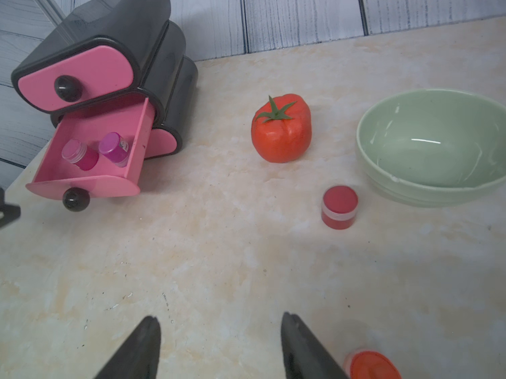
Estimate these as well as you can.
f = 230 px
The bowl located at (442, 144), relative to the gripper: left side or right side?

From what I can see, right.

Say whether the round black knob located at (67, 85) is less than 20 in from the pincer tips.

Yes.

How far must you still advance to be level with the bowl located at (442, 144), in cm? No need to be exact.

Approximately 16 cm.

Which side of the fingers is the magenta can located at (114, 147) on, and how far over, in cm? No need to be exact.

14 cm left or so.

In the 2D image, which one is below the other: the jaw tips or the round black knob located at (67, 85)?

The jaw tips appear below the round black knob located at (67, 85) in the 2D image.

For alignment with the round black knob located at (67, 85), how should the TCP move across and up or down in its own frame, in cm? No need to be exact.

It's 20 cm left and 7 cm up in the gripper's frame.

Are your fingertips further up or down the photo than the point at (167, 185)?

The fingertips are further down in the photo.

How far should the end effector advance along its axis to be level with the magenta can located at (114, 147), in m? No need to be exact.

That'd be 0.21 m.

